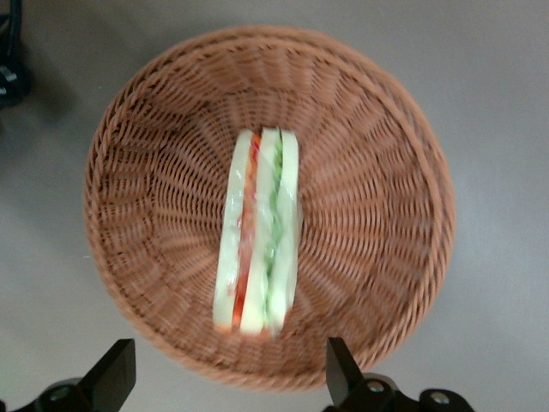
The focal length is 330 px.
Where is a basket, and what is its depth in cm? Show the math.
Position in the image: (377, 215)
Opposite edges: (100, 268), (440, 146)
Apparent size = √((440 − 100)² + (268 − 146)²) = 361 px
Real size ≈ 28.5 cm
Depth = focal length × real size / apparent size = 330 × 28.5 / 361 = 26.1 cm
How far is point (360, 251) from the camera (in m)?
0.300
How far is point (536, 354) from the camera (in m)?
0.307
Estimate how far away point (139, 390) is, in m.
0.377
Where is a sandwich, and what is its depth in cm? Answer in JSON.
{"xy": [260, 233], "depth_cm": 26.1}
